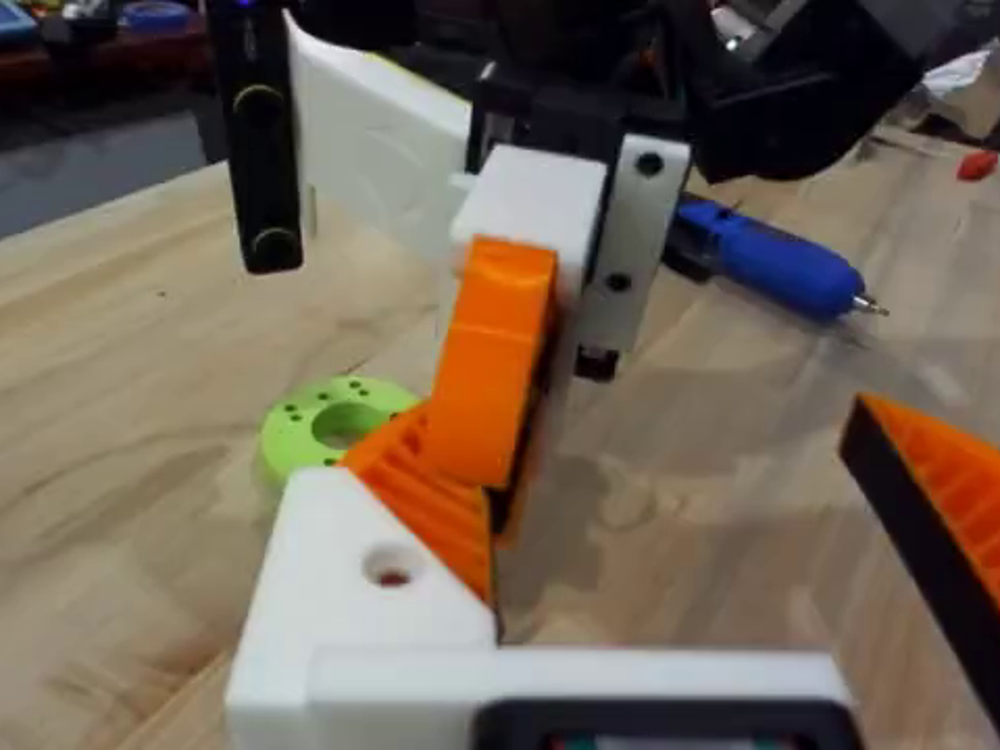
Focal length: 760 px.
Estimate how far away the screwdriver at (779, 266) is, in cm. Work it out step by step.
Actual size ≈ 4.5 cm
Endpoints: (768, 296), (792, 236)
Size in pixels = sqrt((792 - 768)^2 + (296 - 236)^2) = 65 px
Distance = focal length * actual size / size in pixels = 760 * 4.5 / 65 = 52.6 cm
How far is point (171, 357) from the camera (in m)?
0.469
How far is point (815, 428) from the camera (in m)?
0.447
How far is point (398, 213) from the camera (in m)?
0.274
